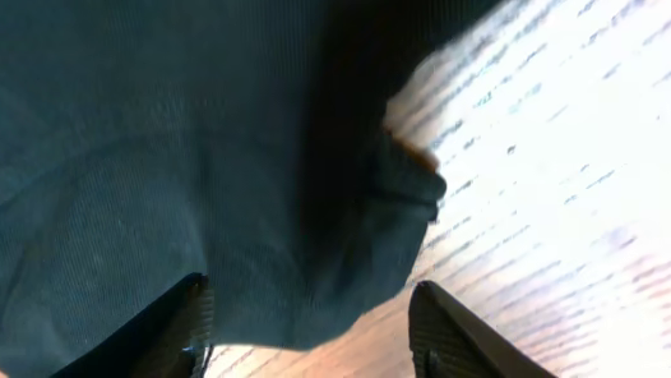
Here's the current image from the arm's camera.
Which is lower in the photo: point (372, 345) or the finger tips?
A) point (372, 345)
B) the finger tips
A
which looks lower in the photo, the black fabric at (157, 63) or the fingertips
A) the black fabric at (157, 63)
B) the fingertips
B
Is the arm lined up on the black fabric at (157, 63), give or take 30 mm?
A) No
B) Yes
A
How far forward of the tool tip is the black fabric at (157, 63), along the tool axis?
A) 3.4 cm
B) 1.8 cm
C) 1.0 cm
A
